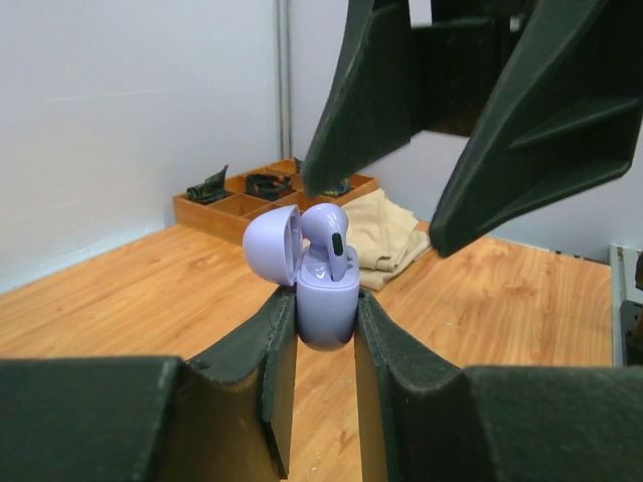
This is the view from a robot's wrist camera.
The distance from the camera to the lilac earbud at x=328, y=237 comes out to 128 mm.
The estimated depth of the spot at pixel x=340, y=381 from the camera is 403 mm.
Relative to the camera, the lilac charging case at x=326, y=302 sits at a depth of 117 mm.
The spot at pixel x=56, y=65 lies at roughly 553 mm from the camera.
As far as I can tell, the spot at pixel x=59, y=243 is 615 mm from the camera.
